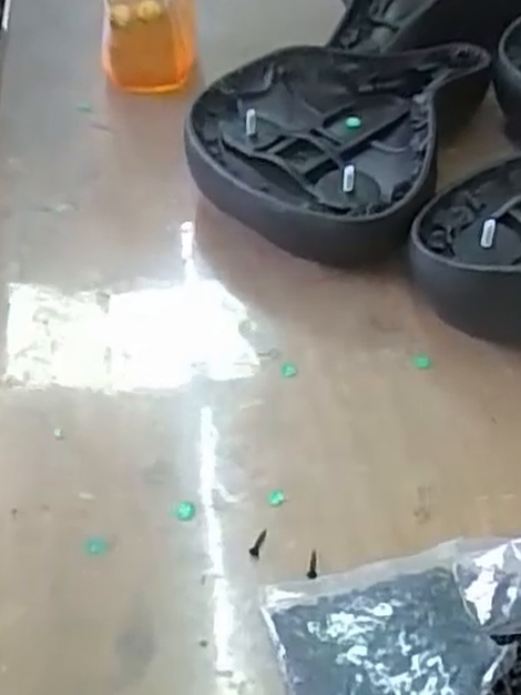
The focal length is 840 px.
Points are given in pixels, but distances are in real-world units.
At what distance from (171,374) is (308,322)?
0.293 feet

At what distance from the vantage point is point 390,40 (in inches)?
25.36

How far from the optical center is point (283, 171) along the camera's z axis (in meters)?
0.545

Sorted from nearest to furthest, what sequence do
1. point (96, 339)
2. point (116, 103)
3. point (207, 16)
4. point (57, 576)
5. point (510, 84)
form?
point (57, 576) → point (96, 339) → point (510, 84) → point (116, 103) → point (207, 16)

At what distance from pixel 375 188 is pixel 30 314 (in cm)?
22.7

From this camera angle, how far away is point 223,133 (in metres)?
0.568

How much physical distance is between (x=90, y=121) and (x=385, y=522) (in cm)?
40.7

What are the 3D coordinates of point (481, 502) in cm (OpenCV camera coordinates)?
(11.4, 7.9, 43.4)

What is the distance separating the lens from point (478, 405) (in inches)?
18.58

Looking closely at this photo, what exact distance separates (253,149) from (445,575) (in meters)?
0.304

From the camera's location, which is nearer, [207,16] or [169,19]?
[169,19]

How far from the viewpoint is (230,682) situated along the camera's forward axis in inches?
14.92

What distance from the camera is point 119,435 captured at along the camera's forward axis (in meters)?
0.468

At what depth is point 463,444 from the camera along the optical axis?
0.455m

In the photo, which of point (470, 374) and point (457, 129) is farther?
point (457, 129)

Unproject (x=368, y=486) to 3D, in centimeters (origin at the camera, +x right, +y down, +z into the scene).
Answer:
(5.6, 7.2, 43.9)

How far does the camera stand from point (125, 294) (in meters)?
0.534

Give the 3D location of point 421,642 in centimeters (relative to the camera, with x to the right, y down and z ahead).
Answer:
(7.0, 12.8, 37.0)

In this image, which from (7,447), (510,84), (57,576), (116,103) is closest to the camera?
(57,576)

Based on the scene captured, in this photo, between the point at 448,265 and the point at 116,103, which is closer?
the point at 448,265

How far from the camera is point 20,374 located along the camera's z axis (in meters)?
0.495

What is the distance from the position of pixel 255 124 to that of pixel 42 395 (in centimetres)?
23.1

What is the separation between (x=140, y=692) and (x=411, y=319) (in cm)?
26.5
